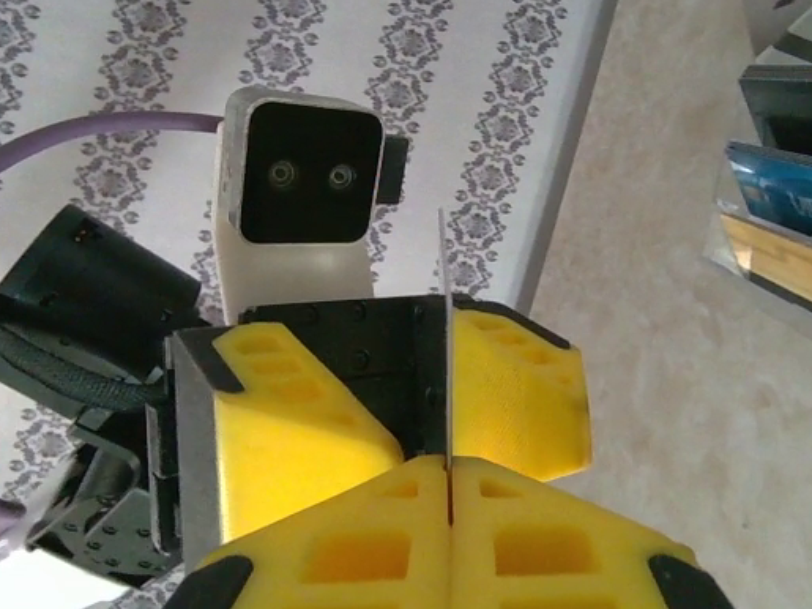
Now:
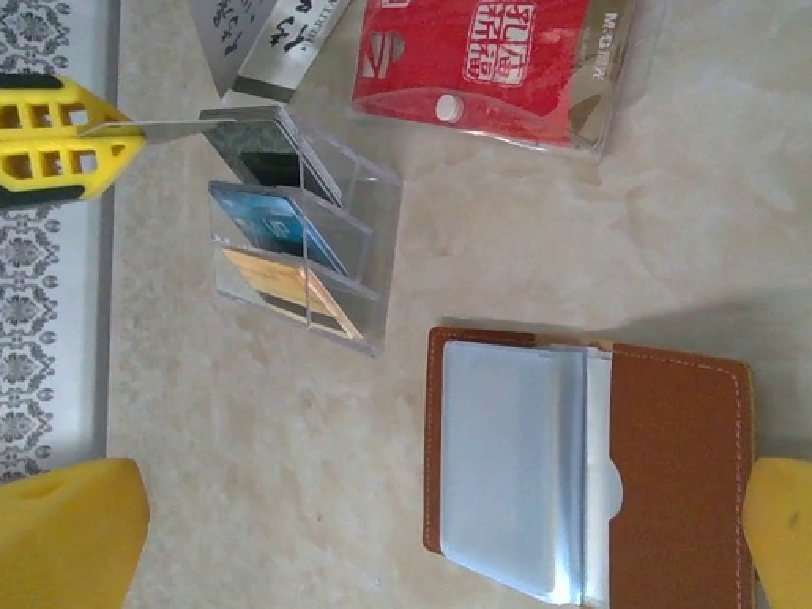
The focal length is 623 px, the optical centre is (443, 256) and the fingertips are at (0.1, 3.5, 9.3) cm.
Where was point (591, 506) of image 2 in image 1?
out of view
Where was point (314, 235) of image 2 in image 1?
out of view
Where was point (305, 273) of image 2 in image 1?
out of view
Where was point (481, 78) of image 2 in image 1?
out of view
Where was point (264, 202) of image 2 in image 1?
[808, 175]
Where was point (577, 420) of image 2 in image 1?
out of view
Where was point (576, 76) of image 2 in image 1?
out of view
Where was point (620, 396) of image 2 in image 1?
out of view
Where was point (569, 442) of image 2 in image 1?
out of view
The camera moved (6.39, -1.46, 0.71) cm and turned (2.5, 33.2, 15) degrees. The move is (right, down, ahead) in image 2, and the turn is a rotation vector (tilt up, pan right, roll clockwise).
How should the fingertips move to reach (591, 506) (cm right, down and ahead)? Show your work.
Same point in image 1: out of view, so can't triangulate
Depth by eye ≈ 22.9 cm
Right of the camera = (x - centre x) * depth / focal length = (591 - 443) * 22.9 / 623 = 5.4 cm
Down from the camera = (y - centre y) * depth / focal length = (506 - 256) * 22.9 / 623 = 9.2 cm
Offset = (right, down, depth) - fingertips = (5.4, 9.2, 22.9) - (0.1, 3.5, 9.3) = (5.3, 5.7, 13.6) cm
Between the fingers? no
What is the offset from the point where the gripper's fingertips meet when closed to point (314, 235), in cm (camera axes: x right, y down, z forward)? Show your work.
Same point in image 1: out of view, so can't triangulate
Depth by eye ≈ 30.0 cm
Right of the camera = (x - centre x) * depth / focal length = (314 - 443) * 30.0 / 623 = -6.2 cm
Down from the camera = (y - centre y) * depth / focal length = (235 - 256) * 30.0 / 623 = -1.0 cm
Offset = (right, down, depth) - fingertips = (-6.2, -1.0, 30.0) - (0.1, 3.5, 9.3) = (-6.3, -4.5, 20.7) cm
Between the fingers? no
